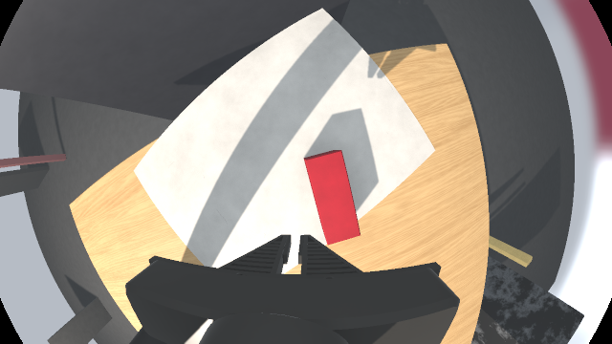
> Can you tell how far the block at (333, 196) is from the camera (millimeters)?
235 mm
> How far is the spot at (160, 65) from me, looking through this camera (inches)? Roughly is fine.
20 in
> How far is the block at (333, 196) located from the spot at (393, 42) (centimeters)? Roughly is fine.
129 cm
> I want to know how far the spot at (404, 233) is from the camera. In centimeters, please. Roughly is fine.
31 cm
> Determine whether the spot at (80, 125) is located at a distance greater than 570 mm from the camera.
yes
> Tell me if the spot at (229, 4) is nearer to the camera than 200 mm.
no
